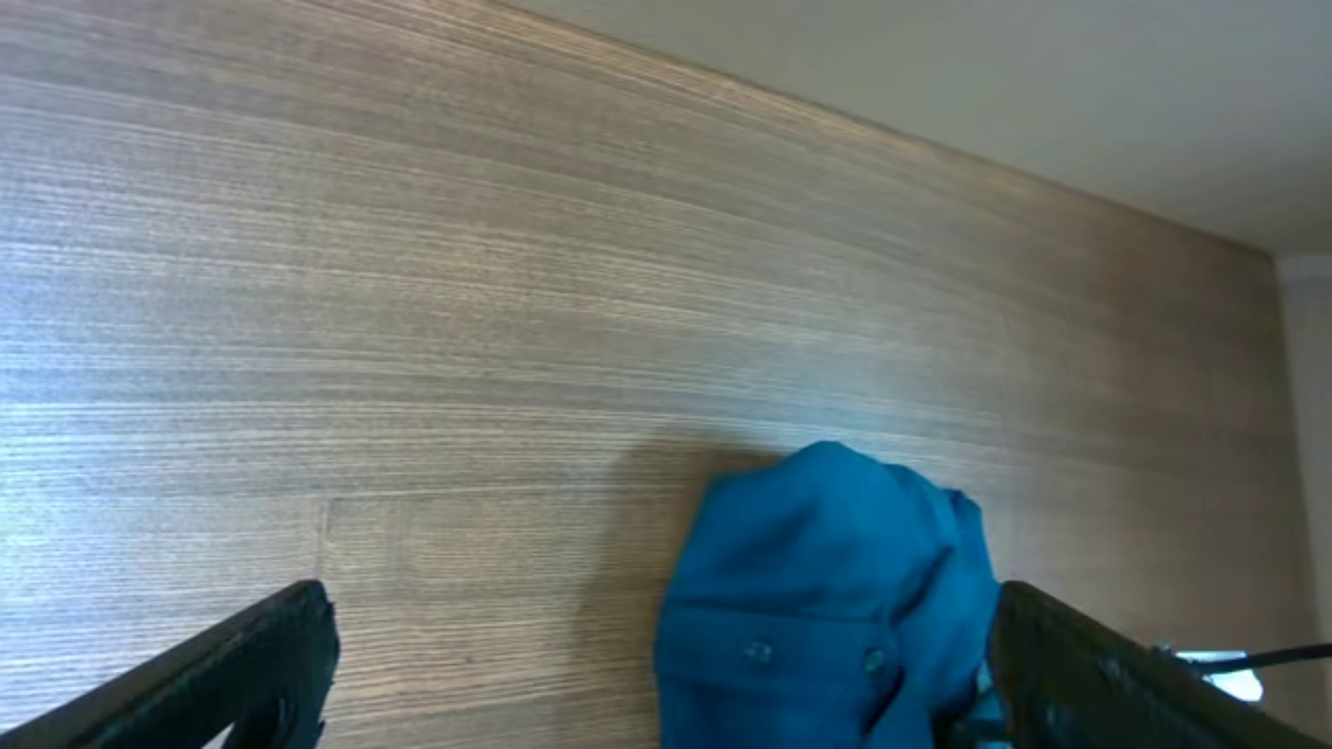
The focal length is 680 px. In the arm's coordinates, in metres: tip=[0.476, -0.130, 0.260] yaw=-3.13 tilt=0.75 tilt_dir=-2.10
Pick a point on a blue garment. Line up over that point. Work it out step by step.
Blue garment: at (829, 602)
Going straight down, the gripper lands at: (429, 526)
Offset right in the picture: about 0.192 m
Offset up in the picture: about -0.038 m
Picture right, in the arm's axes = (cos(yaw), sin(yaw)) = (cos(-3.13), sin(-3.13)) = (-1.000, -0.012)
Picture up, in the arm's axes = (-sin(yaw), cos(yaw)) = (0.012, -1.000)
Move = offset right * picture right + offset up * picture up = 0.192 * (-1.000, -0.012) + (-0.038) * (0.012, -1.000) = (-0.192, 0.036) m
Goal = tip + move = (0.476, -0.130) + (-0.192, 0.036) = (0.284, -0.094) m
Length of the move = sqrt((-0.192)^2 + 0.036^2) = 0.195 m
Lined up to begin with (within 0.02 m)? 0.195 >= 0.02, so no
